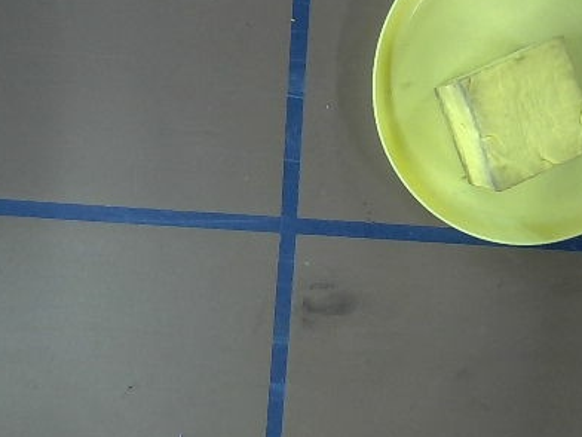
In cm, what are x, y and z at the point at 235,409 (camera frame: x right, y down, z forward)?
(-3.6, 12.3, 43.9)

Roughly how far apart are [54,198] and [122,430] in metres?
0.153

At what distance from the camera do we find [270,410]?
0.439 meters

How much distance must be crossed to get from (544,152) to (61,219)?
11.12 inches

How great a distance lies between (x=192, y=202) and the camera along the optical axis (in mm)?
422

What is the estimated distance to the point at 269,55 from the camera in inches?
16.20

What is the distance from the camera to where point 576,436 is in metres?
0.440

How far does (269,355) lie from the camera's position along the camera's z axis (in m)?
0.434

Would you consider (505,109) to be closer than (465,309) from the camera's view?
Yes

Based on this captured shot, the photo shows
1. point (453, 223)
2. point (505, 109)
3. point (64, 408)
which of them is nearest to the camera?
point (505, 109)

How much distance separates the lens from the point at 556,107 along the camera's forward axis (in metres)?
0.353

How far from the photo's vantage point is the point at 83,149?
41.9 centimetres

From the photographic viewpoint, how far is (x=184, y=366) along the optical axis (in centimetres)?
43.5

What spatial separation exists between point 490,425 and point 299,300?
0.152 m

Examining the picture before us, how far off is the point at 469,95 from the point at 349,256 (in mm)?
126

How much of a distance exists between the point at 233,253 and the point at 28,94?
0.499 feet

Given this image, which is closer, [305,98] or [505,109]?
[505,109]

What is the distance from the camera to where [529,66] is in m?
0.352

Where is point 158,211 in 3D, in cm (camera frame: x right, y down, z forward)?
(-8.1, -0.4, 42.3)

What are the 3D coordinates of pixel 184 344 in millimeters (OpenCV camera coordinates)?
(-67, 79, 433)

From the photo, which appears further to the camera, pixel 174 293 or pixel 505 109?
pixel 174 293

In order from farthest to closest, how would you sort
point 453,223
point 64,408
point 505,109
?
1. point 64,408
2. point 453,223
3. point 505,109

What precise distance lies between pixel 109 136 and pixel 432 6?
0.206 meters
